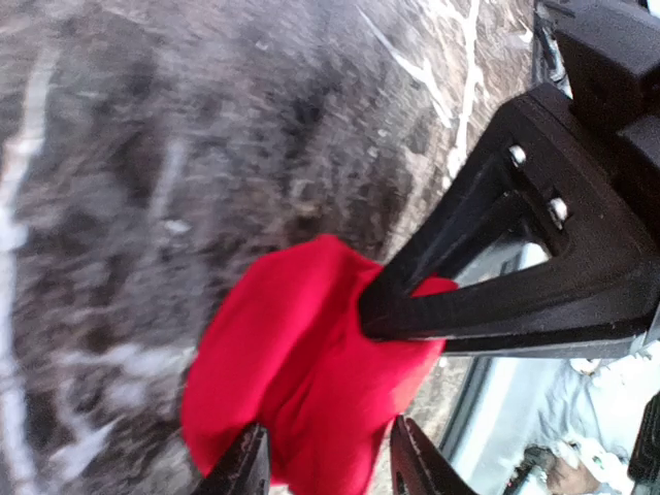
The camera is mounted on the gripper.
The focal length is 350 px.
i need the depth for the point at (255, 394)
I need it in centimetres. ~8.1 cm
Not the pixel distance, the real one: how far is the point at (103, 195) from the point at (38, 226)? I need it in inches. ~0.6 in
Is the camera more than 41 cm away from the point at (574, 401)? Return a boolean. true
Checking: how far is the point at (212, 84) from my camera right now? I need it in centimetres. ~7.4 cm
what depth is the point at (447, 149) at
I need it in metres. ~0.151 m
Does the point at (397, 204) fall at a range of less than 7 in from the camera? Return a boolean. true
